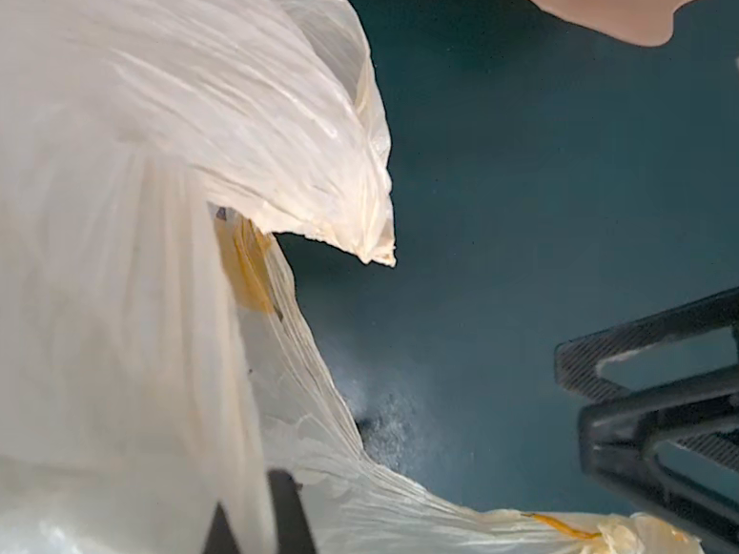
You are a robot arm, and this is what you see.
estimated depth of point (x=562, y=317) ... 42 cm
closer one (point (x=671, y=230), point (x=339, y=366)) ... point (x=339, y=366)
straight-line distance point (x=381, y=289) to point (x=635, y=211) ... 18 cm
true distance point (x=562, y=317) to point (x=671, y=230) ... 10 cm
